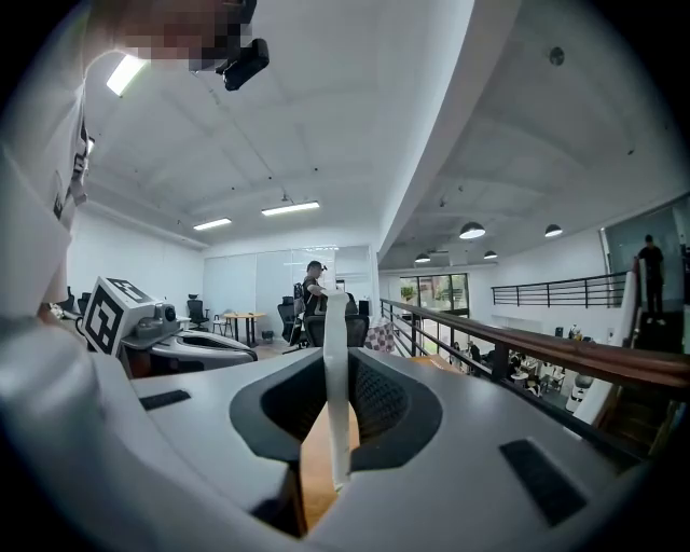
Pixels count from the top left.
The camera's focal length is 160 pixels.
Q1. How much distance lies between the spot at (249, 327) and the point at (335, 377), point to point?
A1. 4.41m.

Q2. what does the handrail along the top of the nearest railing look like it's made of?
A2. brown wood, by the look of it

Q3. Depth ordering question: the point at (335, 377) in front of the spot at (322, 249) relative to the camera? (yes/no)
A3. Yes.

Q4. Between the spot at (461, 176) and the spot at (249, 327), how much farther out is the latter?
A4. 0.74m.

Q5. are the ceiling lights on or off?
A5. the long ceiling lights are switched on.

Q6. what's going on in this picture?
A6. it's a fisheye view from a grey gripper with a long, thin white object between its black pads, in a bright office with railings and a few people around.

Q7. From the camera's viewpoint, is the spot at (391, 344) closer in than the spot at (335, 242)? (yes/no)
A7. Yes.

